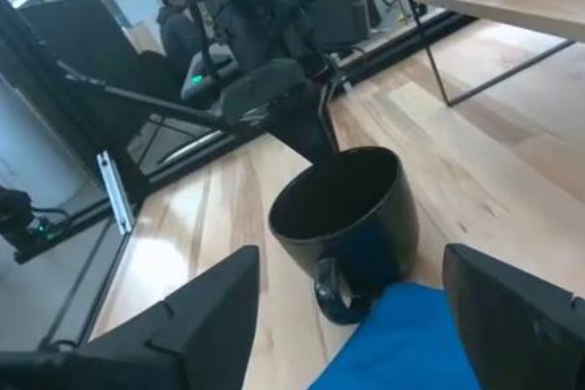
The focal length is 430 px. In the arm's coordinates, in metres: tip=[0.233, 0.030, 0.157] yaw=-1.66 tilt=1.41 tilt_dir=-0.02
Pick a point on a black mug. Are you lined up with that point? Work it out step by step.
Black mug: at (342, 211)
Spot straight below the gripper: below the image
Offset right in the image ~ -0.043 m
Offset up in the image ~ 0.235 m
Image right, in the arm's axes = (cos(yaw), sin(yaw)) = (cos(-1.66), sin(-1.66)) = (-0.089, -0.996)
Image up, in the arm's axes = (-sin(yaw), cos(yaw)) = (0.996, -0.089)
Move = offset right * image right + offset up * image up = -0.043 * (-0.089, -0.996) + 0.235 * (0.996, -0.089) = (0.238, 0.022) m
New position = tip + move = (0.233, 0.030) + (0.238, 0.022) = (0.471, 0.052) m
Distance to move = sqrt(0.238**2 + 0.022**2) = 0.239 m
Lined up (within 0.02 m)? 0.239 >= 0.02, so no
